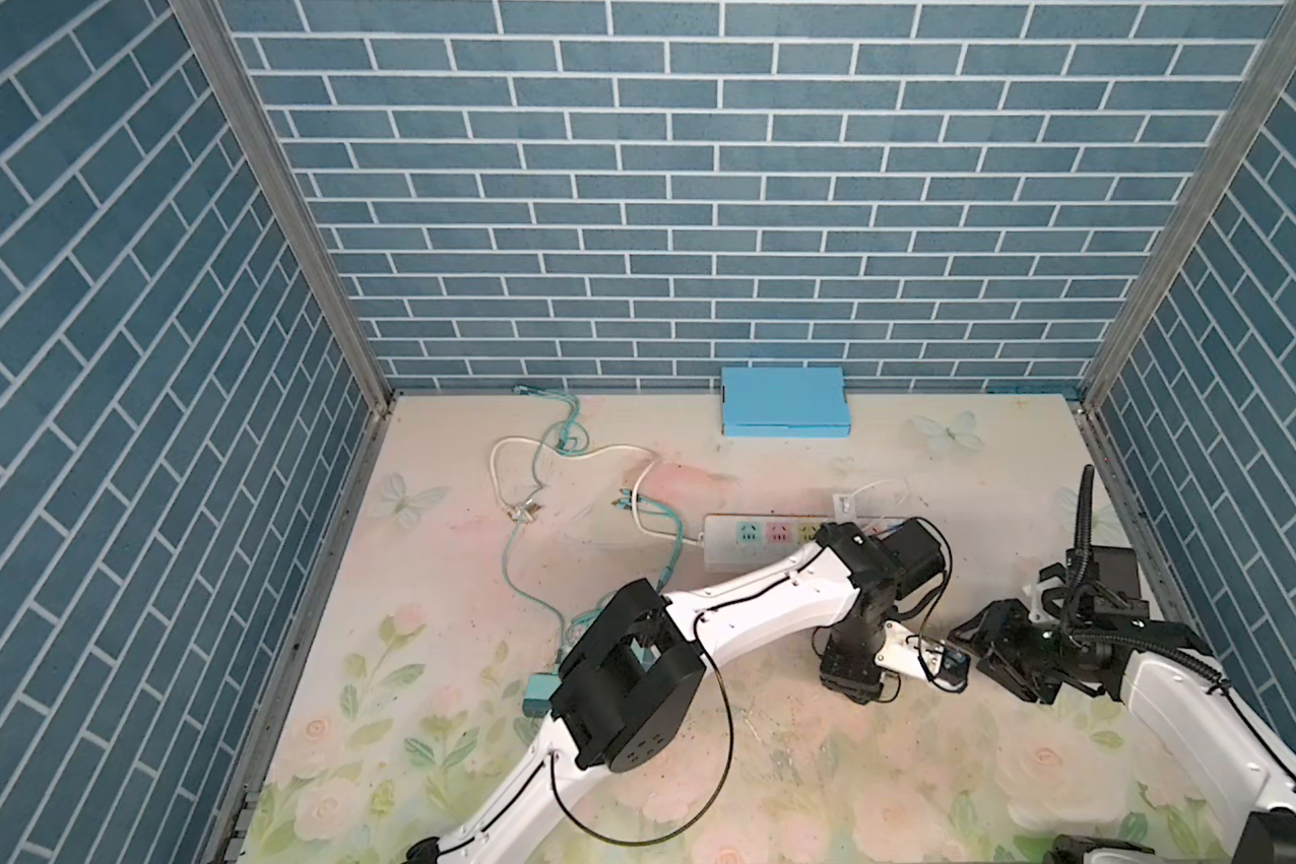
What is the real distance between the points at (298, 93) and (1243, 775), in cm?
113.2
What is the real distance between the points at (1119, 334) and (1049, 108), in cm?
41.5
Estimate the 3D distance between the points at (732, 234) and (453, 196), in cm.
38.1
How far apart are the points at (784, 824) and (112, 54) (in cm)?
103.4
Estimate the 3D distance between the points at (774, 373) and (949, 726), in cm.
60.4
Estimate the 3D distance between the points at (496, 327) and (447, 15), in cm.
44.9
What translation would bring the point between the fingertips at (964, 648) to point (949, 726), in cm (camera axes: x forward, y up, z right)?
1.4, -9.7, -1.3
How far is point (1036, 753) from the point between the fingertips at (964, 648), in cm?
14.8
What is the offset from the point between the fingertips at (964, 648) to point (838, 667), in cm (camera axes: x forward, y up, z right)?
-6.8, -0.4, -15.9
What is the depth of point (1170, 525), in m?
1.082
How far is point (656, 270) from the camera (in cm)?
109.6
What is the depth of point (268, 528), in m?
0.968
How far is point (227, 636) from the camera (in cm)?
87.5
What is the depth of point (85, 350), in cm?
67.9
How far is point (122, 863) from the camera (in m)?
0.718
